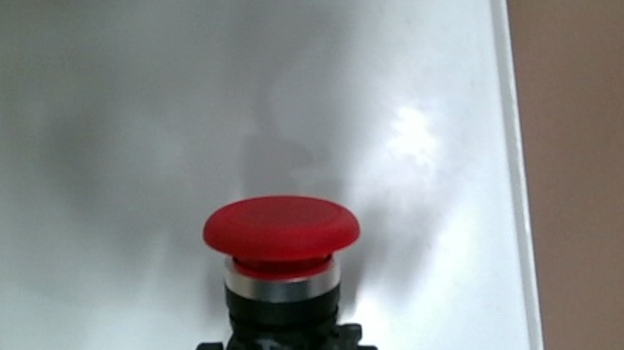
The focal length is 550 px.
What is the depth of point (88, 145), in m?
0.245
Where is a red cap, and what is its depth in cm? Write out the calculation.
Position in the image: (277, 237)
Opposite edges: (204, 237), (358, 237)
Size in the image = 358 - 204 = 154 px
Real size ~ 4.4 cm
Distance from the camera = focal length * real size / size in the image = 550 * 4.4 / 154 = 15.7 cm
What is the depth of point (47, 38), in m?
0.240
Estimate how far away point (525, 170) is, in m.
0.330
